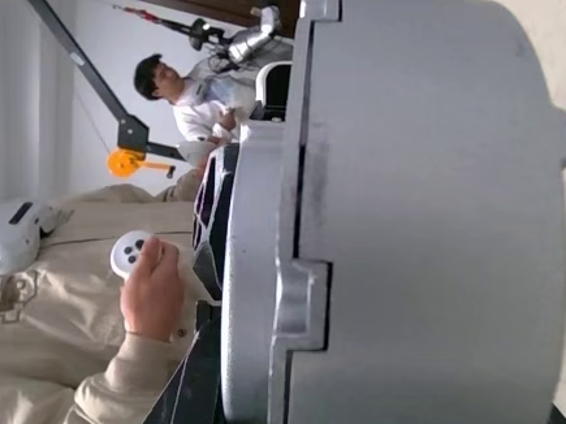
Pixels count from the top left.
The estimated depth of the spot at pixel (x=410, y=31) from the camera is 7 centimetres.
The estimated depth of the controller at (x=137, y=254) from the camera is 60 centimetres.
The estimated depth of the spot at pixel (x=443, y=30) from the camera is 7 centimetres.
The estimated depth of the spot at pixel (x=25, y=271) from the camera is 68 centimetres.
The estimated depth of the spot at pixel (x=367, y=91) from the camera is 6 centimetres.
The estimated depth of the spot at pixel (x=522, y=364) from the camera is 5 centimetres.
